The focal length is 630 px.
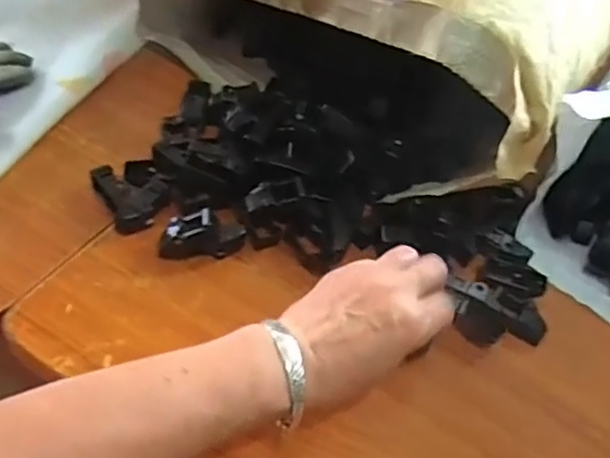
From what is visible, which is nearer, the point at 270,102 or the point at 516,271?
the point at 516,271

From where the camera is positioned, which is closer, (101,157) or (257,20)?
(101,157)

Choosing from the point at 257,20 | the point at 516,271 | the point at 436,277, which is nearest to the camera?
the point at 436,277

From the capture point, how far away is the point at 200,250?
49.0cm

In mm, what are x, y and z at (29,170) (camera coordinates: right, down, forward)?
(-230, -49, 526)

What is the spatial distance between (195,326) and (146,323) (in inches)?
1.38

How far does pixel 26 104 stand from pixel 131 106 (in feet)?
0.298

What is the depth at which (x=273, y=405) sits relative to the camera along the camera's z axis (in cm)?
35.7

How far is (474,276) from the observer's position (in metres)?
0.520

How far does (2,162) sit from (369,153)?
30.7 centimetres

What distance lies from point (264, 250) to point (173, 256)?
73 mm

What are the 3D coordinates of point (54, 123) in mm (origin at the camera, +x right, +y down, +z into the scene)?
(-225, -95, 565)

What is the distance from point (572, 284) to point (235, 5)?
42.6cm

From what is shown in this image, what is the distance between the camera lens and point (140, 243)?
49.6cm

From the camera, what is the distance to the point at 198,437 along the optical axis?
33.3 cm

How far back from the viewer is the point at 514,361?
47.4cm

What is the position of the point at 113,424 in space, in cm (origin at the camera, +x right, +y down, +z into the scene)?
(-9.5, 9.7, 31.2)

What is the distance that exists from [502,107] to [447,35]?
6.9 centimetres

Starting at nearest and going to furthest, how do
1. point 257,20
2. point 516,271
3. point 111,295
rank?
point 111,295
point 516,271
point 257,20

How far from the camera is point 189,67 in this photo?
2.084ft

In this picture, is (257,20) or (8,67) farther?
(257,20)

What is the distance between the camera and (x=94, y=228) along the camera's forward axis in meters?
0.501

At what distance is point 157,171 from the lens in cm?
53.6
